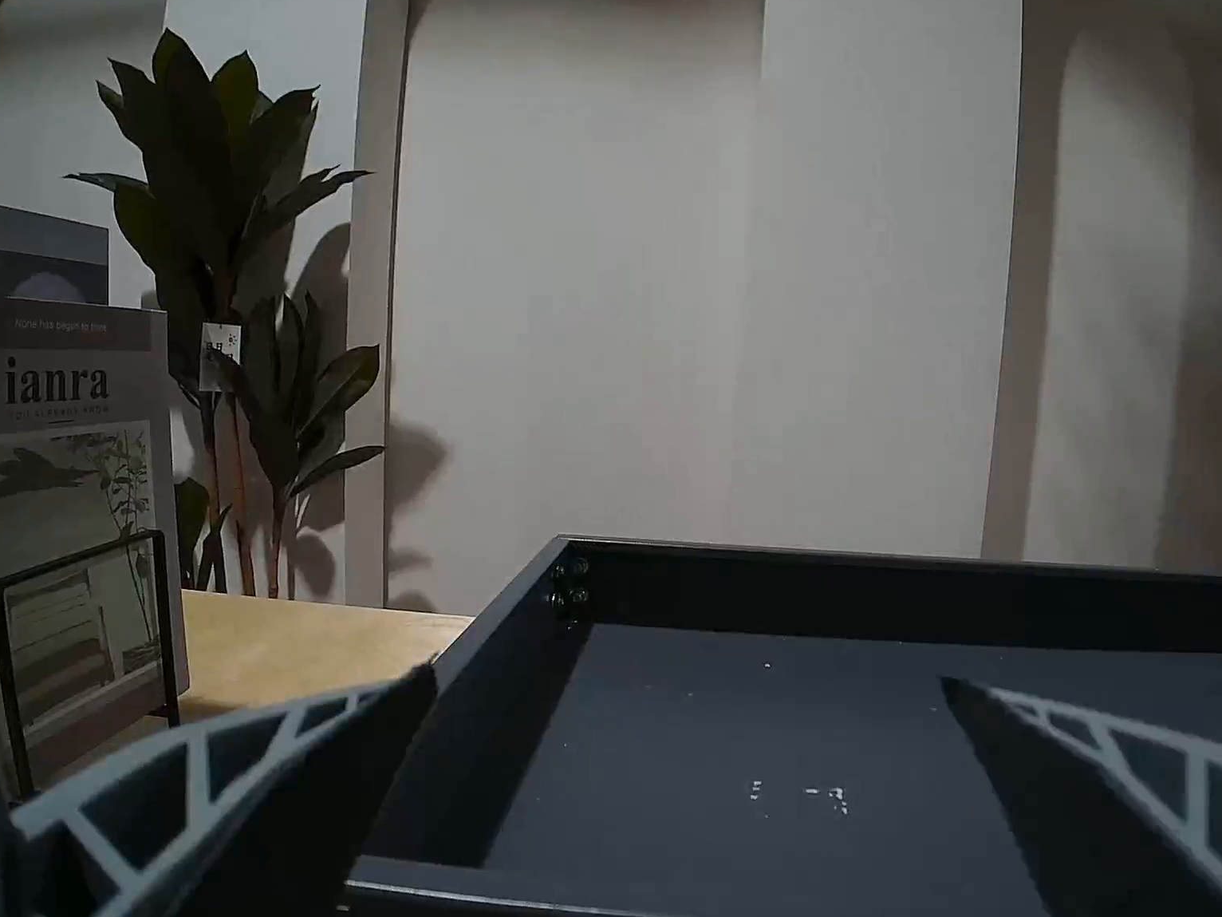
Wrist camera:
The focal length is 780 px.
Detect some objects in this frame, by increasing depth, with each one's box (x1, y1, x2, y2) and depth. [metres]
- green potted plant: [69, 30, 366, 594]; 1.267 m
- green potted plant: [220, 294, 384, 598]; 1.486 m

